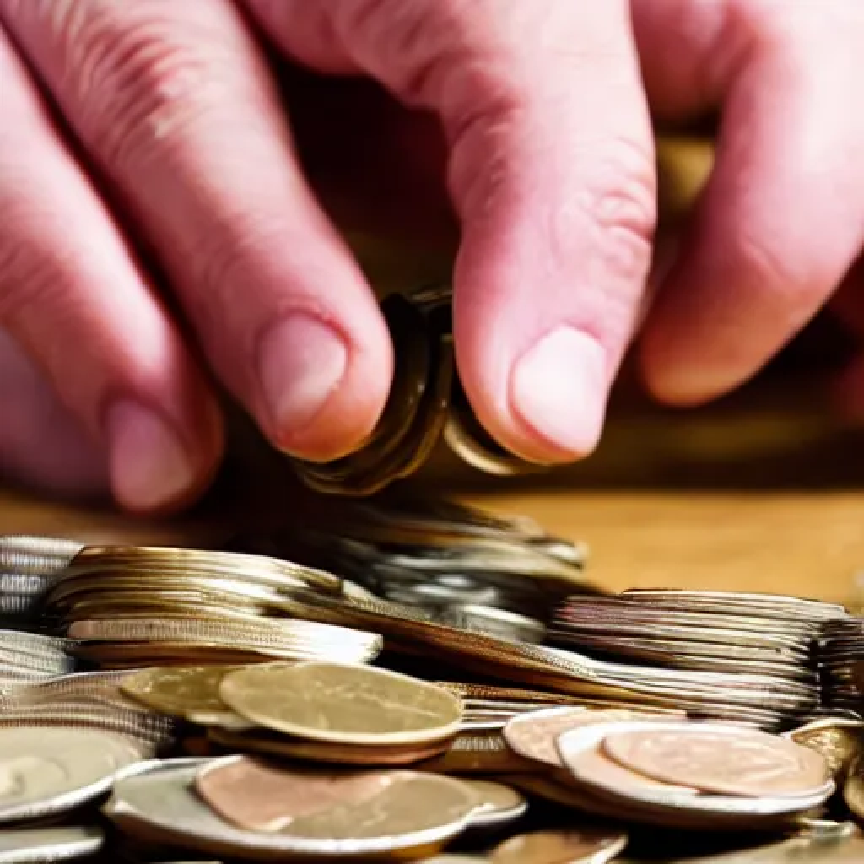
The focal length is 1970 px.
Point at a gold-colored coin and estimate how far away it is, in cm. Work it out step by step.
Pixel: (321, 748)
Opposite edges: (208, 736), (444, 751)
Size in the image = √((444 − 208)² + (751 − 736)²) = 236 px
Real size ≈ 2.0 cm
Distance = focal length × real size / size in the image = 1970 × 2.0 / 236 = 16.7 cm
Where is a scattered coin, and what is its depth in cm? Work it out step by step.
Pixel: (306, 836)
Opposite edges: (107, 815), (468, 822)
Size in the image = √((468 − 107)² + (822 − 815)²) = 361 px
Real size ≈ 2.9 cm
Distance = focal length × real size / size in the image = 1970 × 2.9 / 361 = 15.8 cm
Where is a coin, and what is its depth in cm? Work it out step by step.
Pixel: (677, 802)
Opposite edges: (562, 758), (805, 812)
Size in the image = √((805 − 562)² + (812 − 758)²) = 249 px
Real size ≈ 2.0 cm
Distance = focal length × real size / size in the image = 1970 × 2.0 / 249 = 15.8 cm
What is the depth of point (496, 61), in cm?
23.0
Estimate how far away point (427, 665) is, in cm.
18.8
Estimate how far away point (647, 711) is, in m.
0.181
